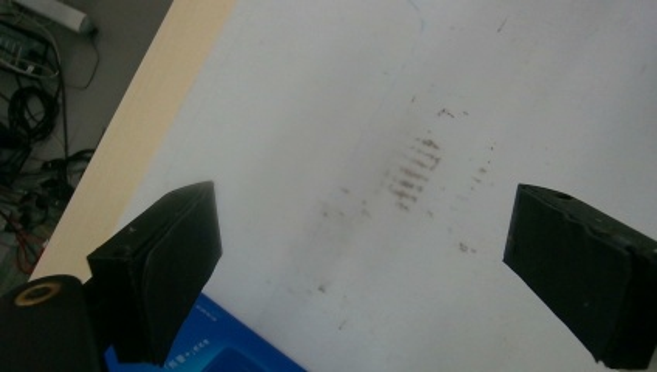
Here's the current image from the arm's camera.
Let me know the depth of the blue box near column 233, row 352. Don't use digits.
Thirty-one centimetres.
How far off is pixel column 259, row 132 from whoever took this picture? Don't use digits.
Thirty-six centimetres.
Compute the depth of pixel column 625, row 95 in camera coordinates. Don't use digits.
Thirty centimetres.
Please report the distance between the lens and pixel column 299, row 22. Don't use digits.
Thirty-six centimetres.
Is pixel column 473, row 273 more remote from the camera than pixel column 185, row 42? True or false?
False.
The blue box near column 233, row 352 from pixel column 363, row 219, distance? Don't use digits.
Seventeen centimetres.
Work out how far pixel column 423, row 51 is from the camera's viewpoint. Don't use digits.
Thirty-three centimetres.
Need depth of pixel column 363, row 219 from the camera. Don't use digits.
Thirty-four centimetres.
